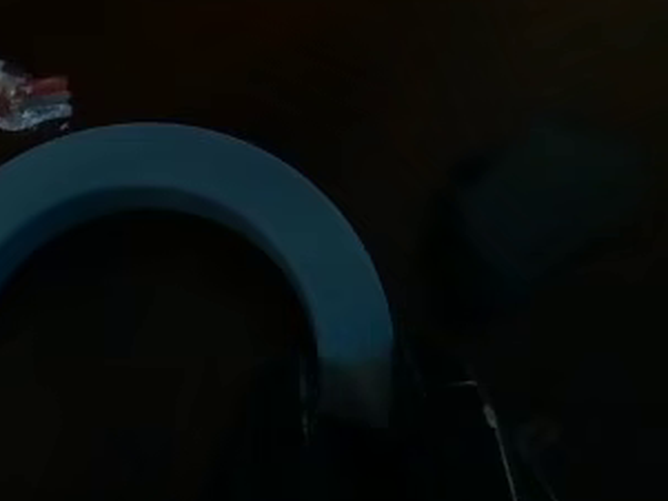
Q: Pixel (400, 362) nearer to the lens than pixel (540, 187)? Answer yes or no.
A: Yes
Q: Checking: how far is pixel (25, 56) from my camera right now? Reply in plain English.
A: It's about 5 inches away.
Q: Find the distance between pixel (502, 247) and pixel (25, 56). Reply in plain English.
A: My estimate is 3 inches.
Q: camera to pixel (618, 3) longer than camera to pixel (502, 247)? Answer yes or no.
A: Yes
Q: Could you check if pixel (185, 313) is closer to the camera than 9.8 inches? Answer yes or no.
A: Yes
Q: Check whether the distance from the camera to pixel (471, 185) is below 2.2 inches. Answer yes or no.
A: No
